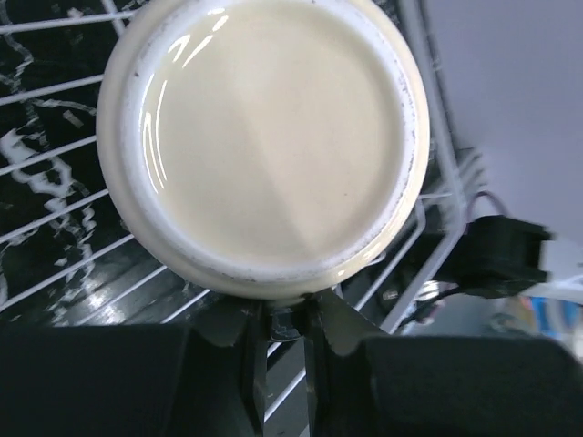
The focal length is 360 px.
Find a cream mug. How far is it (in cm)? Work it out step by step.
Pixel: (264, 123)
Opposite edges: (98, 149), (427, 149)
Size in the image = 427 − 98 = 329 px
Physical size ≈ 8.0 cm
Distance from the camera = focal length × physical size / size in the image = 360 × 8.0 / 329 = 8.8 cm
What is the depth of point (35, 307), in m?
0.201
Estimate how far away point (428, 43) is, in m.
0.540
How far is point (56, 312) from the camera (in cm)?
20.8
